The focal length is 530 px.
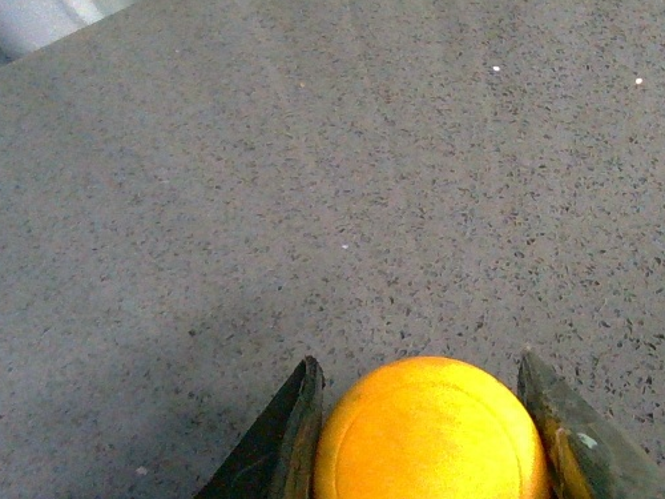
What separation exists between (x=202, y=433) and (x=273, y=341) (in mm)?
43

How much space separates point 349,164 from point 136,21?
257 millimetres

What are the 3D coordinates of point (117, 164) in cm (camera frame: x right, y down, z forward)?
(-12.2, -4.9, 31.3)

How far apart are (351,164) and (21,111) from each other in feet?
0.844

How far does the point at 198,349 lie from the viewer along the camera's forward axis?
220 millimetres

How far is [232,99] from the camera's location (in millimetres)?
322

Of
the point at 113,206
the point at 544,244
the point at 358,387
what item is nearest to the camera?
the point at 358,387

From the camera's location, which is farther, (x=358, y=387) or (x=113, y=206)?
(x=113, y=206)

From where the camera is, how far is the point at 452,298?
7.94 inches

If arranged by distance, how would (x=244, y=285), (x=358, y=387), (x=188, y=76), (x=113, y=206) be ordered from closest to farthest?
(x=358, y=387) → (x=244, y=285) → (x=113, y=206) → (x=188, y=76)

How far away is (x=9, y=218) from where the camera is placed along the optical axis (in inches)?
12.09

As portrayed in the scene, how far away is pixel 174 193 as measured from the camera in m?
0.282

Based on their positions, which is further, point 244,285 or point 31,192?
point 31,192

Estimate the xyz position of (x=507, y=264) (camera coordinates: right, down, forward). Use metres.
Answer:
(0.069, 0.006, 0.205)

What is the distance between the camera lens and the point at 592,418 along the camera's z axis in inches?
2.99

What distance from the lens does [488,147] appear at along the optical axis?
24.5 cm

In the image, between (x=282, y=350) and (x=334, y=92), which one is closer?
(x=282, y=350)

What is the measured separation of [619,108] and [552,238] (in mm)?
82

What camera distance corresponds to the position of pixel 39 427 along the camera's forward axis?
0.216 meters

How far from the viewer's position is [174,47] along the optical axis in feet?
1.239

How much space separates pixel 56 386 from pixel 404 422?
0.196 meters

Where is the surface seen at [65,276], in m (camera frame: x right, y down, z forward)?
(-0.129, 0.013, 0.266)
